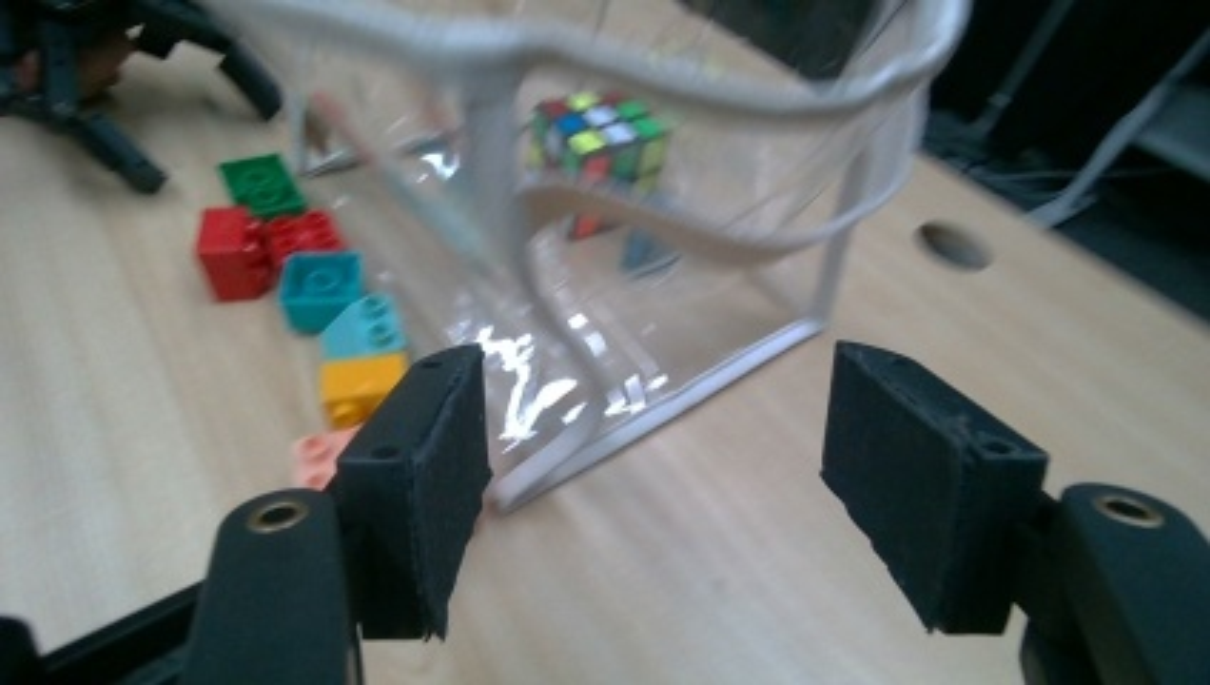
Q: Which sits in front relative to the camera, the blue block @ <321, 289> or the colour cube @ <597, 135>?
A: The blue block.
Q: how wide the blue block @ <321, 289> is? Answer in cm.
A: 3.6 cm.
